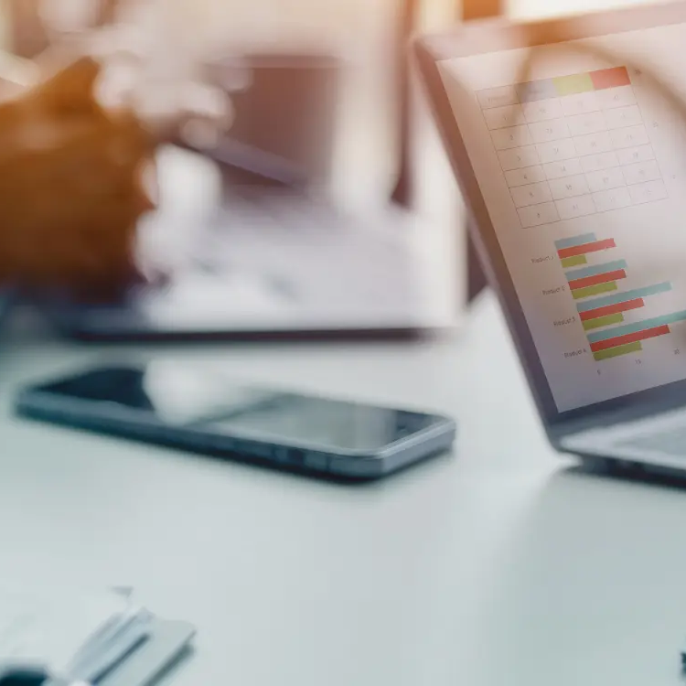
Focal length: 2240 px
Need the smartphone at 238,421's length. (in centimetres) close to 16.2 cm
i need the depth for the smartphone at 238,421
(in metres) About 0.835 m from the camera.
